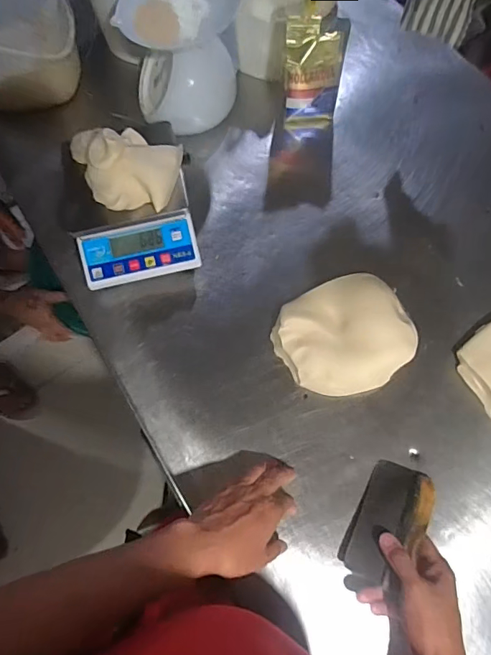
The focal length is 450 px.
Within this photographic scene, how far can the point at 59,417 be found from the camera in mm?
1537

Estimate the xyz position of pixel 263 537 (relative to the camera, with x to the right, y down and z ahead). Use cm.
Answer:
(1.9, 22.8, 49.2)

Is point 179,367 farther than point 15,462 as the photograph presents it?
No

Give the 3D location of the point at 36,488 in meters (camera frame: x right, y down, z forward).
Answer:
(-0.682, 0.527, 1.482)

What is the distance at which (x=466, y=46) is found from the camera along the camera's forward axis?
77.65 inches

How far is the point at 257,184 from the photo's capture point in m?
0.79

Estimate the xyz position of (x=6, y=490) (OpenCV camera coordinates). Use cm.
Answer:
(-77.4, 52.8, 146.5)

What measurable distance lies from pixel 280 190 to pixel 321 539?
54.8 centimetres

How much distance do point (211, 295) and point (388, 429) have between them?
12.95 inches

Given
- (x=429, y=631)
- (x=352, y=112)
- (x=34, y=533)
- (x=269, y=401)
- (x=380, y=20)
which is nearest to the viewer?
(x=429, y=631)

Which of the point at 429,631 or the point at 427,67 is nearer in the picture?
the point at 429,631

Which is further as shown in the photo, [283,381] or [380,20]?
[380,20]

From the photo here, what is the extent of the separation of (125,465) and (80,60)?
1206 mm

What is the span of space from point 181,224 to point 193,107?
10.66 inches

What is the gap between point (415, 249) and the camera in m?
0.73

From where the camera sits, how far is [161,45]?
71.2cm

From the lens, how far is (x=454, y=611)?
1.568 feet

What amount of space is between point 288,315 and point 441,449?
277 millimetres

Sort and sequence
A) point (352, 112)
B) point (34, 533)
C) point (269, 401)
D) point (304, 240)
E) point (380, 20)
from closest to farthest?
point (269, 401) < point (304, 240) < point (352, 112) < point (380, 20) < point (34, 533)

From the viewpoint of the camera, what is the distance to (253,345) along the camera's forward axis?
0.69 m

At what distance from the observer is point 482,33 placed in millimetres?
1891

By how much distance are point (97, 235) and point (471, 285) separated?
0.57 m

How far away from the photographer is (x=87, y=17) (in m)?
0.84
